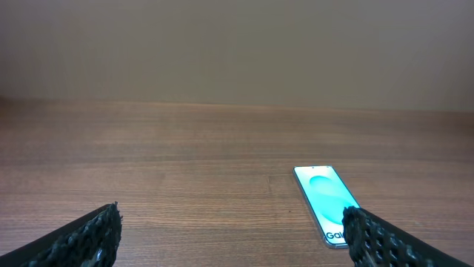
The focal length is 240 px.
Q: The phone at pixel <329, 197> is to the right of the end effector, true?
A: Yes.
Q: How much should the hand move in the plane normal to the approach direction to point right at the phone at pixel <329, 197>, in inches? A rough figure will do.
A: Right by 5 inches / down by 6 inches.
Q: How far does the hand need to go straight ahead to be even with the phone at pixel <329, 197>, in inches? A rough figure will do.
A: Around 8 inches.
